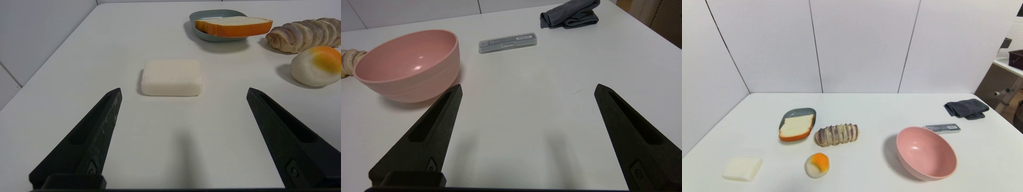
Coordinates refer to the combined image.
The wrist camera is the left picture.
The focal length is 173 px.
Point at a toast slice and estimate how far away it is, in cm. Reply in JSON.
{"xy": [234, 24], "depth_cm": 28.2}
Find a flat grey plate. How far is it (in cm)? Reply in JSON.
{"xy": [212, 13], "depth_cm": 42.1}
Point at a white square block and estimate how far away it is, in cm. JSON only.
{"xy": [172, 77], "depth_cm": 23.8}
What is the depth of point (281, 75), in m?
0.277
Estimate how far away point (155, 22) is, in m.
0.435
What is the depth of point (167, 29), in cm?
40.6
